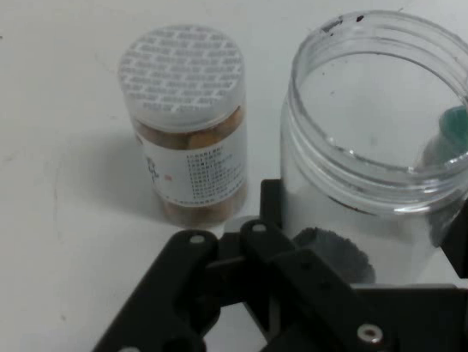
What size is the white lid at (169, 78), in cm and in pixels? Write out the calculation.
Real size ≈ 6.1 cm
Opposite edges: (119, 78), (243, 78)
Size in pixels = 243 − 119 = 124 px
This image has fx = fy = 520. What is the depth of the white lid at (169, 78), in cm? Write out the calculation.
Distance = focal length × real size ÷ size in pixels = 520 × 6.1 ÷ 124 = 25.6 cm
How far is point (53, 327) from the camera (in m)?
0.30
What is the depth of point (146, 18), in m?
0.46
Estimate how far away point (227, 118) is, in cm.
26.8
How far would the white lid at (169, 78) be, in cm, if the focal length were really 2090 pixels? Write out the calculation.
Distance = focal length × real size ÷ size in pixels = 2090 × 6.1 ÷ 124 = 102.8 cm
